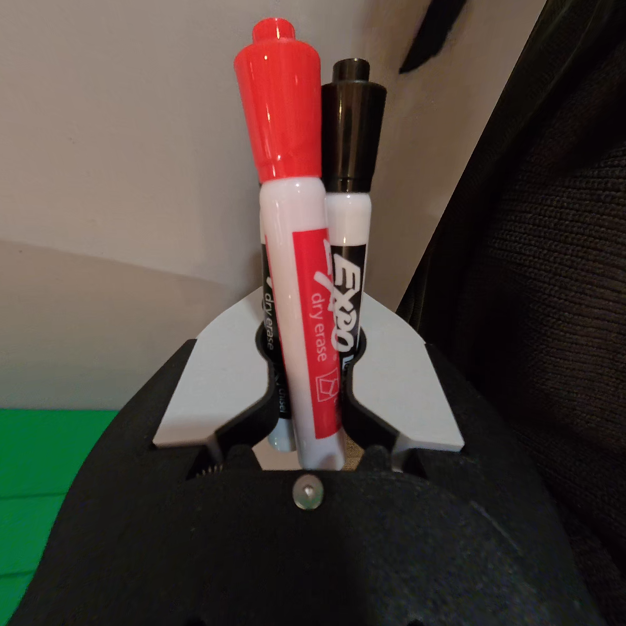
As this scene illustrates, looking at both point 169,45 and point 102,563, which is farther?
point 169,45

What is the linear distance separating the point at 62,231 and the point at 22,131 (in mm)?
35

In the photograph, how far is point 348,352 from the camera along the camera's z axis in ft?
0.294

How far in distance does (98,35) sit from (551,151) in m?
0.238

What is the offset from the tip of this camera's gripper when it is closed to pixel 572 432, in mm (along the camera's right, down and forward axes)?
(191, 96, 47)

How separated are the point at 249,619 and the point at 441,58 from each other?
0.617ft

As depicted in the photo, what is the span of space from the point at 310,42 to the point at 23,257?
0.147 metres

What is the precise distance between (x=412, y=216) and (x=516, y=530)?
138 millimetres

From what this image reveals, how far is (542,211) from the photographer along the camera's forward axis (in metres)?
0.166

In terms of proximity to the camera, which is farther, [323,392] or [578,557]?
[578,557]

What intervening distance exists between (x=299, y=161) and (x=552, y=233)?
18.5 centimetres

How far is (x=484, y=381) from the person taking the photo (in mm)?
228

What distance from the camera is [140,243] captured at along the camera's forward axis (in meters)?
0.120

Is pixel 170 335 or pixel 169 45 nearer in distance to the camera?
pixel 169 45

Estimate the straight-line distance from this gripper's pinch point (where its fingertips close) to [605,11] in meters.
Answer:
0.269

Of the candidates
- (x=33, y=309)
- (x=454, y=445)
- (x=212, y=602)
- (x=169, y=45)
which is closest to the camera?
(x=212, y=602)

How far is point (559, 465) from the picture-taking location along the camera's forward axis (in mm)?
195

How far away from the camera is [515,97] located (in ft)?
0.592

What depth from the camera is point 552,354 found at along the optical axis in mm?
179

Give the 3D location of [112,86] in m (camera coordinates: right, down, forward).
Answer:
(-0.073, -0.082, 0.095)

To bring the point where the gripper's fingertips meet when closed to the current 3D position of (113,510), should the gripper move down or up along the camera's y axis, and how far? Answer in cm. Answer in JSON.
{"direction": "down", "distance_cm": 4.7}

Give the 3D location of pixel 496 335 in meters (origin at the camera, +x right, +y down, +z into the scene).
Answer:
(0.142, 0.017, 0.204)

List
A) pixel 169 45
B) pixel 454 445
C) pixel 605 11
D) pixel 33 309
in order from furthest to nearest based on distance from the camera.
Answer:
1. pixel 605 11
2. pixel 33 309
3. pixel 169 45
4. pixel 454 445

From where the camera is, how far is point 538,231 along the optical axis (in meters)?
0.167

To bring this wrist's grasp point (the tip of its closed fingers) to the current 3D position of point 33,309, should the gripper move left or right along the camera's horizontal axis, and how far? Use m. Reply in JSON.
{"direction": "left", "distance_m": 0.126}

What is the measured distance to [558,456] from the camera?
19.7 cm

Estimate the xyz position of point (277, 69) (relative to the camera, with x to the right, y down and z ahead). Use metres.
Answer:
(-0.007, -0.048, 0.052)
